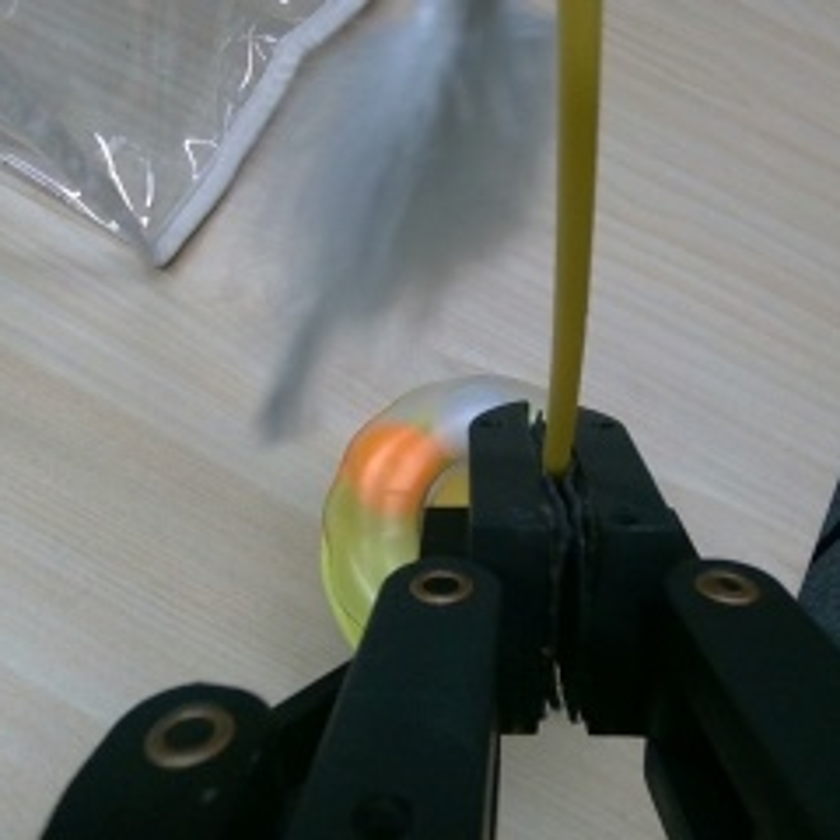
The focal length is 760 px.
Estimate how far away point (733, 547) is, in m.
0.254
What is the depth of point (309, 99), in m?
0.295
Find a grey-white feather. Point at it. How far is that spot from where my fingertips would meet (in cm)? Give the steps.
Where the fingertips would meet: at (534, 464), depth: about 11.2 cm
Grey-white feather: at (421, 113), depth: about 29.9 cm
Ahead = object depth - fingertip depth = 29.9 - 11.2 = 18.7 cm
Right of the fingertips: about -3.0 cm
Down from the fingertips: about -12.7 cm
Straight-line distance = sqrt(ahead^2 + right^2 + down^2) = sqrt(18.7^2 + (-3.0)^2 + (-12.7)^2) = 22.8 cm
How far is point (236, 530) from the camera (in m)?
0.240
